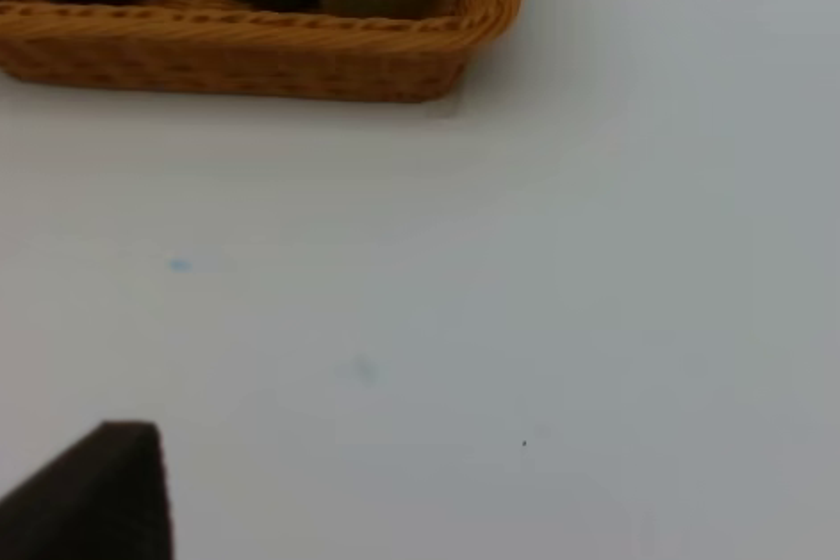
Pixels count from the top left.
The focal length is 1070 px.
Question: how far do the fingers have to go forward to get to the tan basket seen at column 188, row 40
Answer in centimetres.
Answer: 37.3

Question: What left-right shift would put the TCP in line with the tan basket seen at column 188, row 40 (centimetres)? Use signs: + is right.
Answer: -14.5

